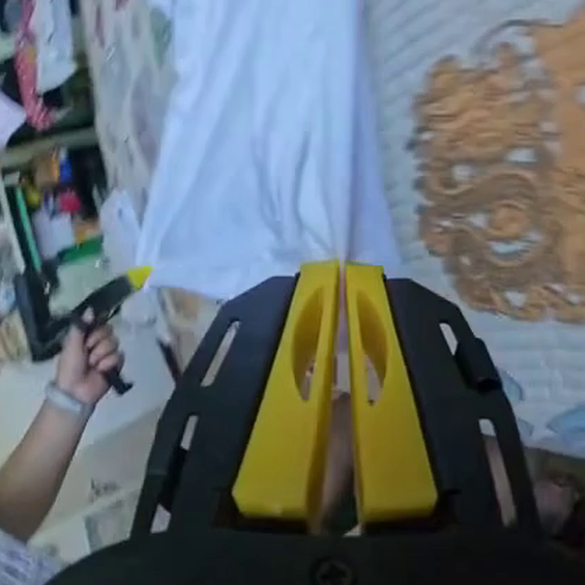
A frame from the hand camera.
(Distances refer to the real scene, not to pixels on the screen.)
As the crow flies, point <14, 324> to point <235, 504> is 109.8 inches.
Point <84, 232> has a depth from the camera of 102.9 inches.
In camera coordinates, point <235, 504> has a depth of 2.5 inches.
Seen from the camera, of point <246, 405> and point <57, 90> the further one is point <57, 90>.
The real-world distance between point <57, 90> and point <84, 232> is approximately 55.0 inches.
